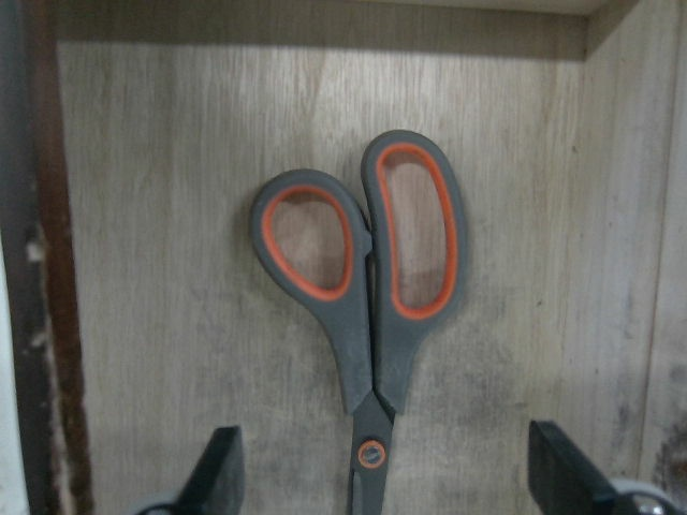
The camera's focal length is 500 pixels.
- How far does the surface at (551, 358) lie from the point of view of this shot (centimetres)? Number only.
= 19.8
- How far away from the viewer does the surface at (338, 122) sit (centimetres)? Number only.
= 18.0
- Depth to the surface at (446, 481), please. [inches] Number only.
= 7.9
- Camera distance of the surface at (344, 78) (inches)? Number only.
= 7.0
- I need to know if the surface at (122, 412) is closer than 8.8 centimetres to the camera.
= No.
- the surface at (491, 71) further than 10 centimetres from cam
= Yes.
